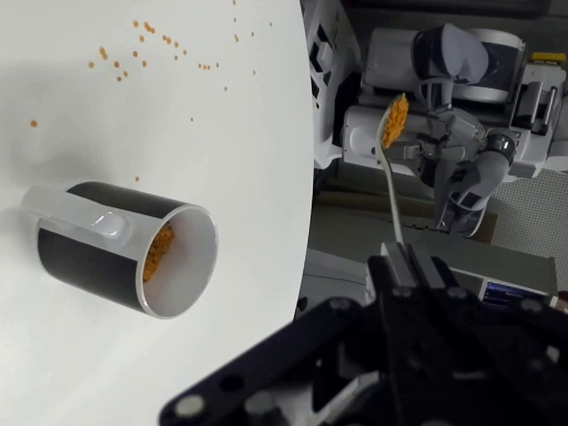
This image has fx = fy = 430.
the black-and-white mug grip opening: 8.0 centimetres
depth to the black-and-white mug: 27.1 centimetres
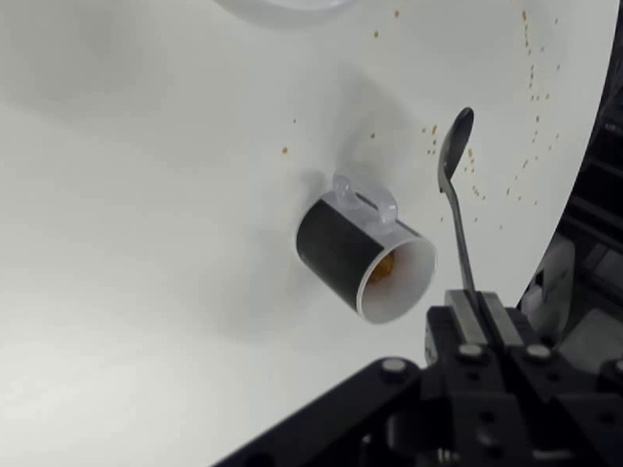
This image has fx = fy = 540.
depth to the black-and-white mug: 42.2 centimetres
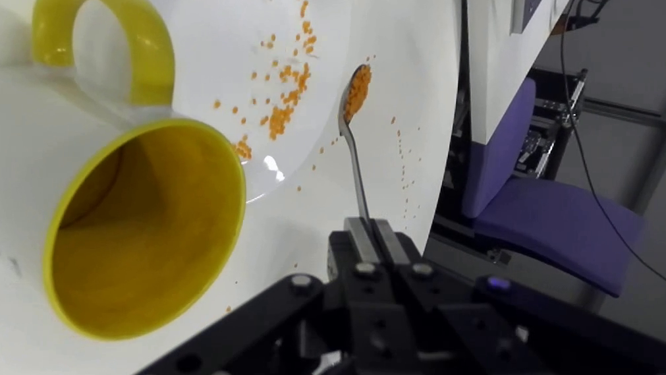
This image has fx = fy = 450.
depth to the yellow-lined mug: 22.8 centimetres
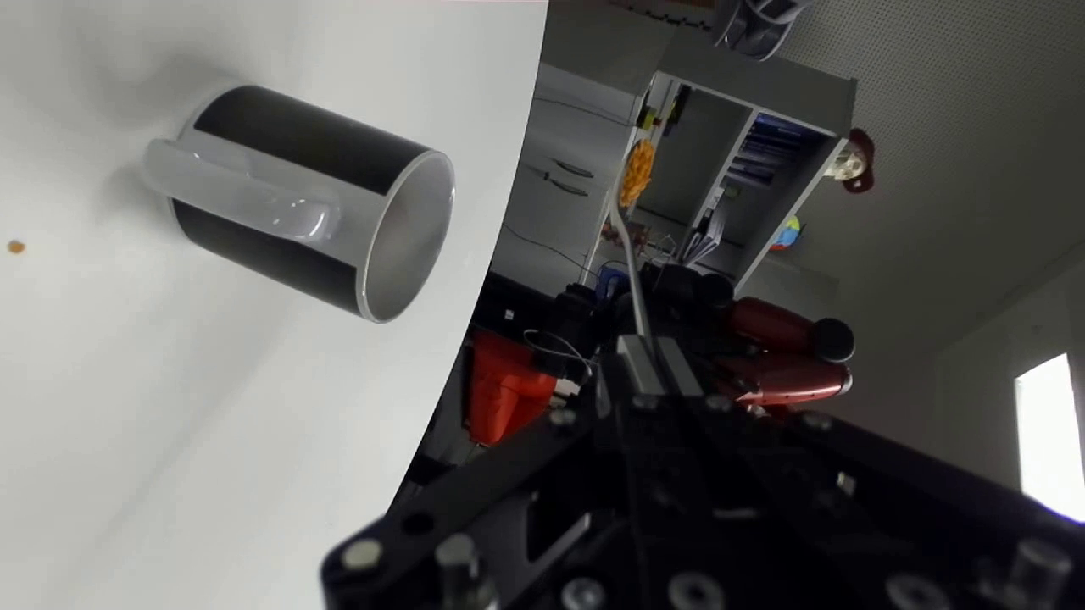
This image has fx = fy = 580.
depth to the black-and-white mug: 21.7 centimetres
